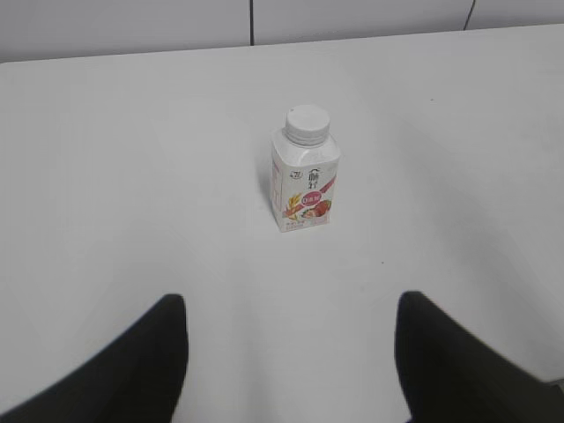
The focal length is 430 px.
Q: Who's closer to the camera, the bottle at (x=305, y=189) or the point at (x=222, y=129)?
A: the bottle at (x=305, y=189)
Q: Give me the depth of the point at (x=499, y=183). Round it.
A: 48 cm
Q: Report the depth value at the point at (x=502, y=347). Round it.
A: 35 cm
